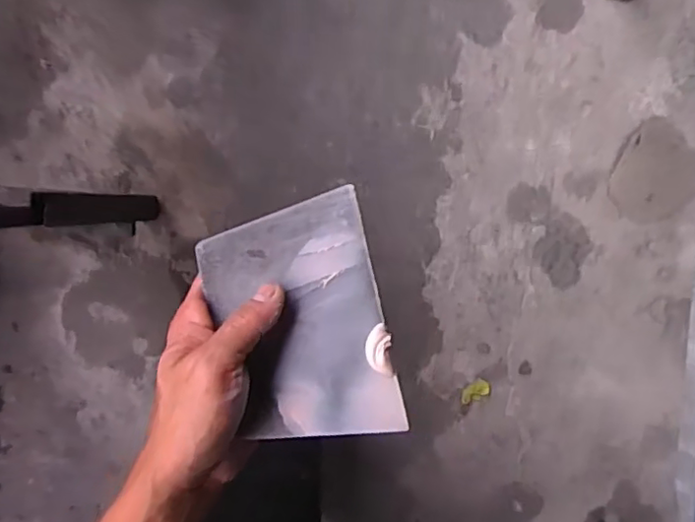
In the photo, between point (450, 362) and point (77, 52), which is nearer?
point (77, 52)

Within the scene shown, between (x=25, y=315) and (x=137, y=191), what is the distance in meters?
0.351

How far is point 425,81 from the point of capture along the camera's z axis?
1.247m

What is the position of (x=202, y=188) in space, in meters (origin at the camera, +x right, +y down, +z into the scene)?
(-0.287, -0.143, 1.225)

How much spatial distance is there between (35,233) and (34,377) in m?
0.296

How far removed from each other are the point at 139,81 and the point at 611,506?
1.346m

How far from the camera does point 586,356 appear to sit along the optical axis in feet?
4.363

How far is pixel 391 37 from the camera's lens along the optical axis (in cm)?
124.1

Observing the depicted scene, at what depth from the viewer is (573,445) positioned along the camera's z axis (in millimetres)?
1348

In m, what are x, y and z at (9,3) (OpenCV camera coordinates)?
(-0.627, -0.477, 1.150)

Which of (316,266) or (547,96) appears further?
(547,96)

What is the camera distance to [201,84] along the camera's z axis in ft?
4.023

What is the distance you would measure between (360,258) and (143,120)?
97.4cm

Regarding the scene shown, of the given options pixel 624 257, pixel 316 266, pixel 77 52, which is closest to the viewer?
pixel 316 266

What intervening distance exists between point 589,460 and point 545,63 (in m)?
0.850

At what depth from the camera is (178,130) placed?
1.246 m

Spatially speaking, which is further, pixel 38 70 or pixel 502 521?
pixel 502 521

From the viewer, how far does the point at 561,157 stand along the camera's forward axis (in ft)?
4.171

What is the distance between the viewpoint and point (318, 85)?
1.218m

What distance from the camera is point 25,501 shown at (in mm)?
1354

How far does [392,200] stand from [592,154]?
0.422m

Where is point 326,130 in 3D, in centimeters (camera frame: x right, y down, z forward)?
(-4.1, -25.5, 121.2)

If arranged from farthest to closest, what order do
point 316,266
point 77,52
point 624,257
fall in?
point 624,257
point 77,52
point 316,266
